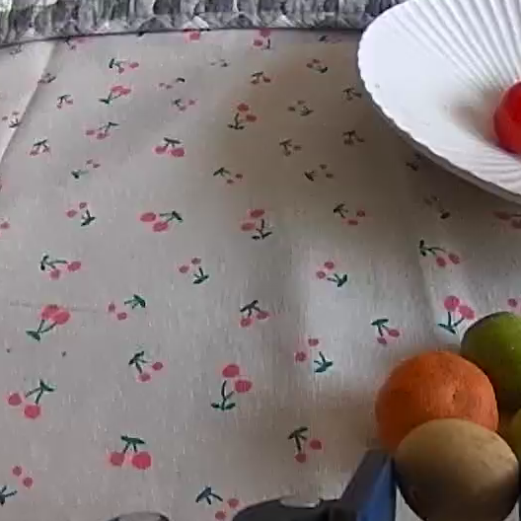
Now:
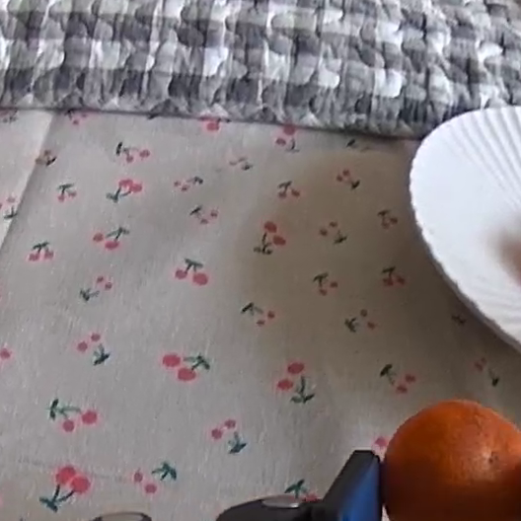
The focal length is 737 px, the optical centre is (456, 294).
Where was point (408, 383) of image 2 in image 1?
[358, 217]
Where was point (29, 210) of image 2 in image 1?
[30, 118]
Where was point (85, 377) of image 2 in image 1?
[72, 236]
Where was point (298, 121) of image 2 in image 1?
[272, 24]
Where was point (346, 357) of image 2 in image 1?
[304, 201]
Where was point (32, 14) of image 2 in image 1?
out of view
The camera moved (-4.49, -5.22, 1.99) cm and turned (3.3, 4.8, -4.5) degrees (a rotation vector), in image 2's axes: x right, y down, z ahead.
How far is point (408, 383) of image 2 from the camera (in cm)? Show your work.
Match in image 1: (358, 217)
Lens distortion: small
Corrected for the turn = (358, 217) rotated by (-3.3, -4.8, 4.5) degrees = (300, 249)
Parallax in y = 249 − 383 = -134 px
Pixels from centre = 249 − 294 = -45 px
Depth = (focal length × move down − pixels from centre × move ahead) ÷ parallax = (737 × (-5.22) − (-45) × 1.99) ÷ (-134) = (-3847.14 − (-89.55)) ÷ (-134) = -3757.59 ÷ (-134) = 28.0 cm
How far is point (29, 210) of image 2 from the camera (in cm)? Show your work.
Match in image 1: (30, 118)
Lens distortion: too large to triangulate
Depth ≈ 29.0 cm
